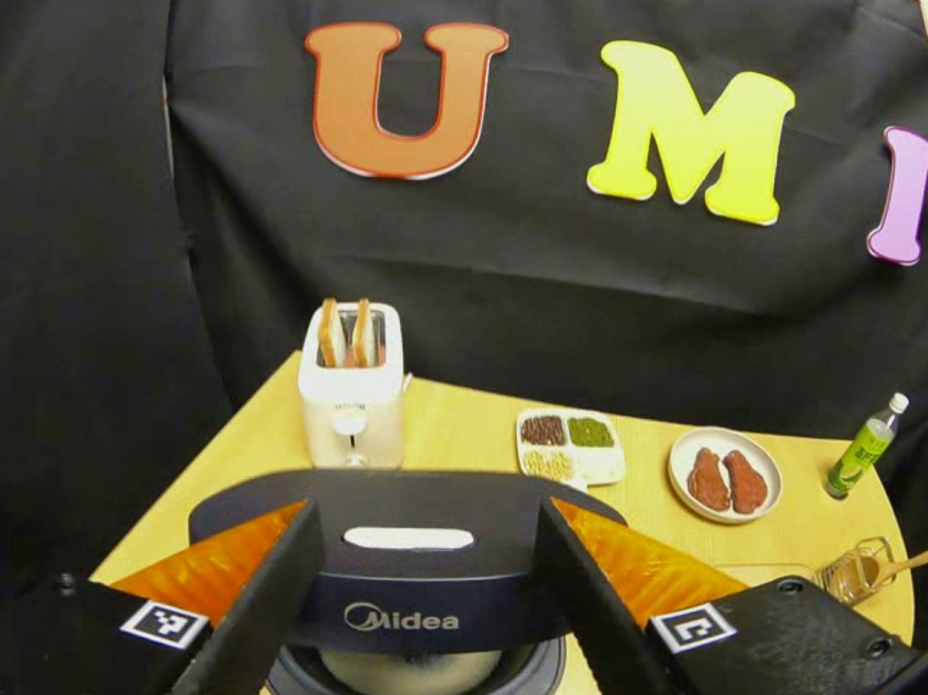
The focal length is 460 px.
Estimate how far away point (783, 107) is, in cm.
50.5
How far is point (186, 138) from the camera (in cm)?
65.6
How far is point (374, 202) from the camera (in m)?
0.700
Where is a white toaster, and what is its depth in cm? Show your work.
Pixel: (351, 393)
Endpoints: (298, 386), (405, 386)
Size in the image = 405 - 298 = 107 px
Physical size ≈ 11.3 cm
Depth = focal length * physical size / size in the image = 460 * 11.3 / 107 = 48.6 cm
